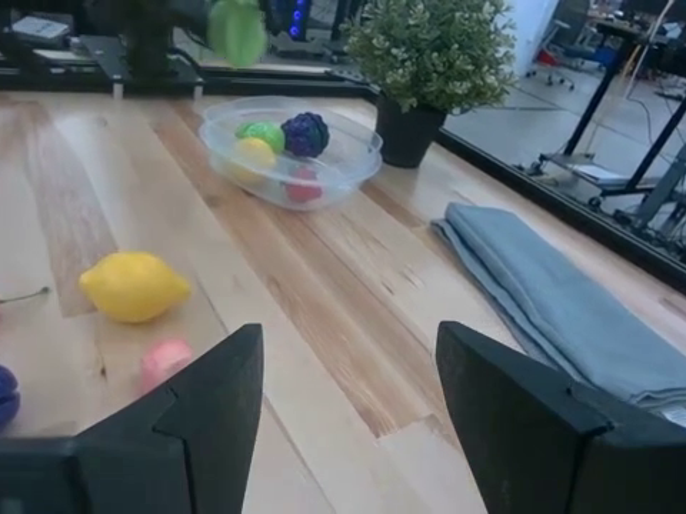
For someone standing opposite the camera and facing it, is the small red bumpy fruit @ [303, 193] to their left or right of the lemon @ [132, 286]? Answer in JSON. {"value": "left"}
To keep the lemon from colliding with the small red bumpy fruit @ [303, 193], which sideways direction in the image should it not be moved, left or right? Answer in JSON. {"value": "right"}
